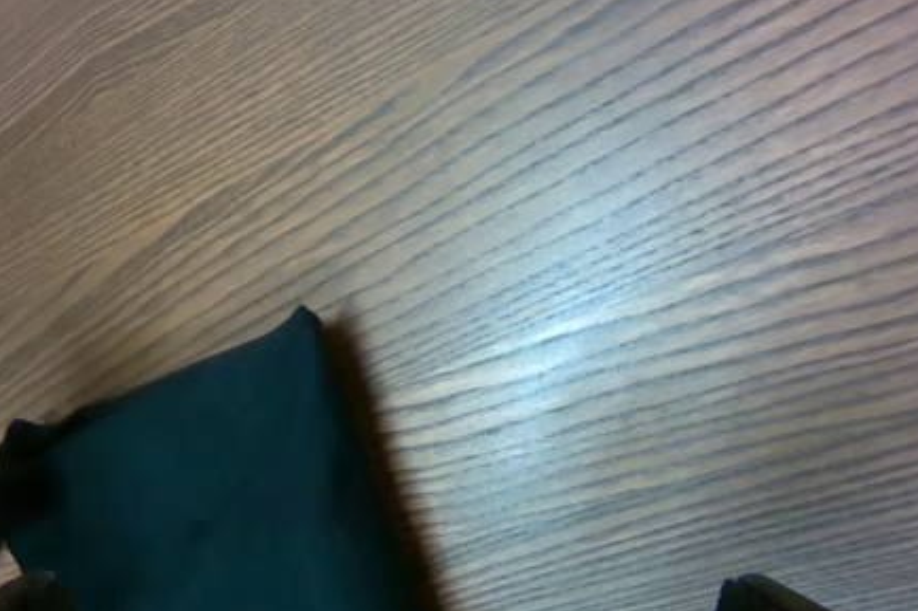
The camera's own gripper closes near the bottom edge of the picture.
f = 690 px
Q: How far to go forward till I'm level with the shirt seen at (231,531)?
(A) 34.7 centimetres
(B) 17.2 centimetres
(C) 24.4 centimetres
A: (B)
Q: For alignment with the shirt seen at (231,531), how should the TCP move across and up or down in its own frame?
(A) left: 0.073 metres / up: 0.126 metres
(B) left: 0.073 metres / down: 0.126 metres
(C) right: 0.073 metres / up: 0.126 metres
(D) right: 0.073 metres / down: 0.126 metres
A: (B)
